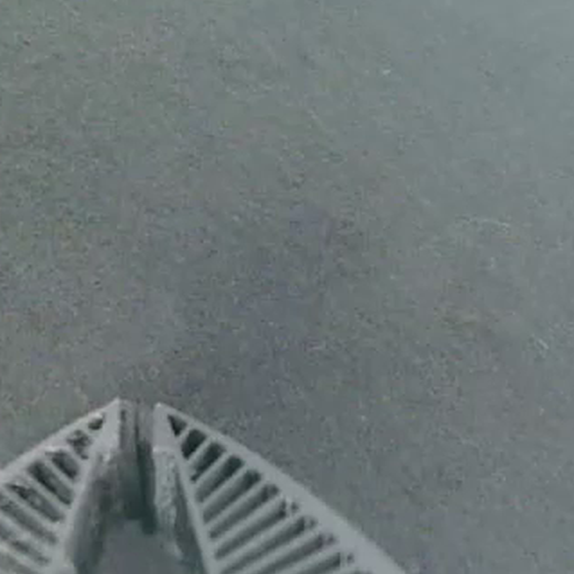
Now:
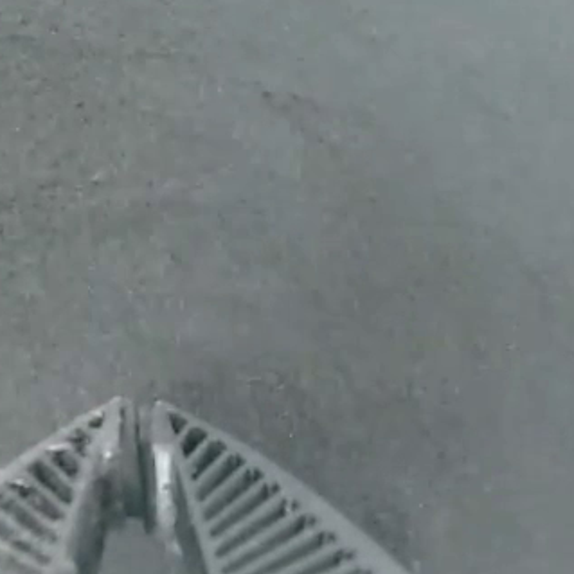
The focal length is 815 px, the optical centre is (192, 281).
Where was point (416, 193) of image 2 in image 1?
[112, 188]
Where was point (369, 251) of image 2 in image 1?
[79, 254]
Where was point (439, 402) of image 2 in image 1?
[180, 367]
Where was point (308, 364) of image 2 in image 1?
[45, 377]
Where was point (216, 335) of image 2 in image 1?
out of view
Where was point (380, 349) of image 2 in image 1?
[111, 340]
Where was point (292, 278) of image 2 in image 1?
[10, 304]
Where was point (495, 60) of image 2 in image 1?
[157, 45]
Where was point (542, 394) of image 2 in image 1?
[274, 327]
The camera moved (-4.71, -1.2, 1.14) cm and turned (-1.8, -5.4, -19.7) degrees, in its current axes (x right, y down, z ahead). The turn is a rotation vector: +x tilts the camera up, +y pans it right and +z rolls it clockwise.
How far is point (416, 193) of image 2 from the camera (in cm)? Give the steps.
In image 1: (112, 188)
Lens distortion: small
Corrected for the turn = (112, 188) rotated by (1.8, 5.4, 19.7) degrees = (228, 154)
Disparity in x = 228 − 416 = -188 px
Pixels from centre = 228 − 192 = 36 px
Depth = (focal length × move right − pixels from centre × move ahead) ÷ disparity = (815 × (-4.71) − 36 × 1.14) ÷ (-188) = (-3838.65 − 41.04) ÷ (-188) = -3879.69 ÷ (-188) = 20.6 cm
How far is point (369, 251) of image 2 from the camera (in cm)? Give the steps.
In image 1: (79, 254)
Lens distortion: small
Corrected for the turn = (79, 254) rotated by (1.8, 5.4, 19.7) degrees = (175, 206)
Disparity in x = 175 − 369 = -194 px
Pixels from centre = 175 − 192 = -17 px
Depth = (focal length × move right − pixels from centre × move ahead) ÷ disparity = (815 × (-4.71) − (-17) × 1.14) ÷ (-194) = (-3838.65 − (-19.38)) ÷ (-194) = -3819.27 ÷ (-194) = 19.7 cm
